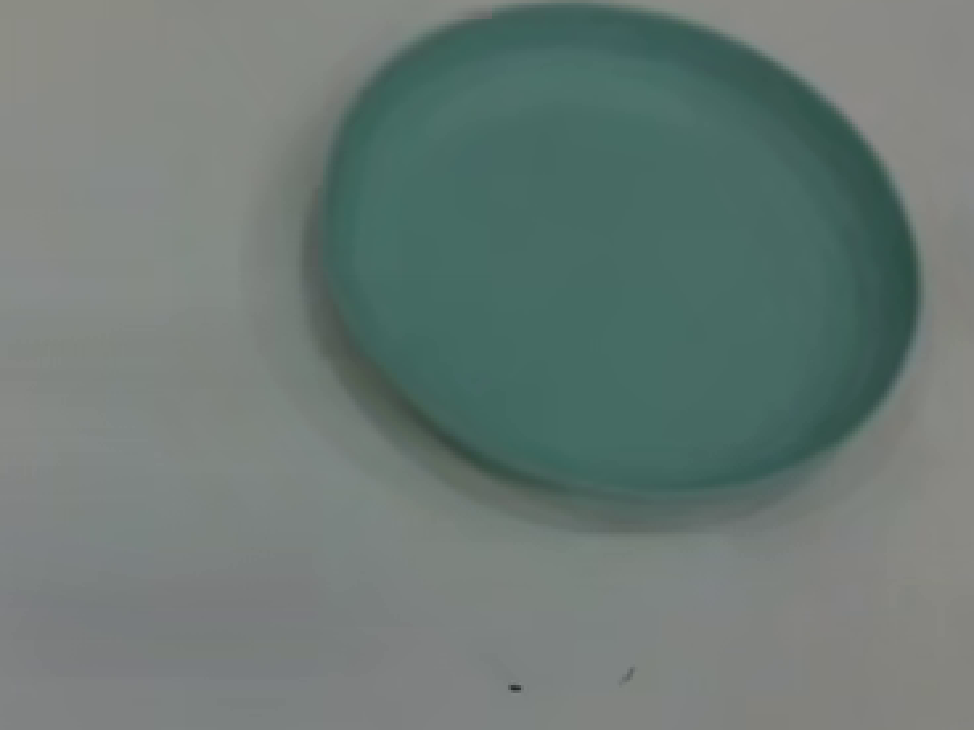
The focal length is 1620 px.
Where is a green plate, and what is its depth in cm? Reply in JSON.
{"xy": [620, 252], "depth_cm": 54.2}
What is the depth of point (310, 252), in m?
0.529
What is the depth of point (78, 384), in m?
0.496
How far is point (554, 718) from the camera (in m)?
0.463
